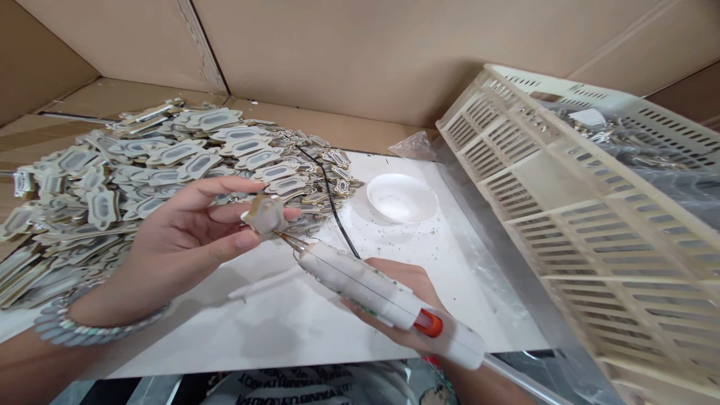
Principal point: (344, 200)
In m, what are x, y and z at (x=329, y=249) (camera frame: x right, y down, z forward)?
(-0.009, 0.040, 0.108)

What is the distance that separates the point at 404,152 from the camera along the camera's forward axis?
402 mm

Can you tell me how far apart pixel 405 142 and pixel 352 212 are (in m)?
0.262

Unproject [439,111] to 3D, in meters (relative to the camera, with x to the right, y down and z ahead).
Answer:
(0.242, -0.298, 0.445)

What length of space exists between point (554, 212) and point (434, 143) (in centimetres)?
29.2

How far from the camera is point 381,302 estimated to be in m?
0.089

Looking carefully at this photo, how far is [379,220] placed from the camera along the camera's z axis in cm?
28.9

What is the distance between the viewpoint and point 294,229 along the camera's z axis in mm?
241

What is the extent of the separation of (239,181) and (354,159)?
29.7 centimetres

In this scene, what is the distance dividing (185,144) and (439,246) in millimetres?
382

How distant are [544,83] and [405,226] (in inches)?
17.37

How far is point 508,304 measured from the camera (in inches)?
9.72

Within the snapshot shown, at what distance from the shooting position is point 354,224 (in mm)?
279

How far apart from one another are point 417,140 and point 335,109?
0.718 ft

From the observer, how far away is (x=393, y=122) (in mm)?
458

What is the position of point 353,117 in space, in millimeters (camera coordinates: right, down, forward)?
(26, -282, 449)

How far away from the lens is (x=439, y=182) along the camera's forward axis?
37.4 centimetres

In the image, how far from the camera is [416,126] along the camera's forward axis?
1.595ft
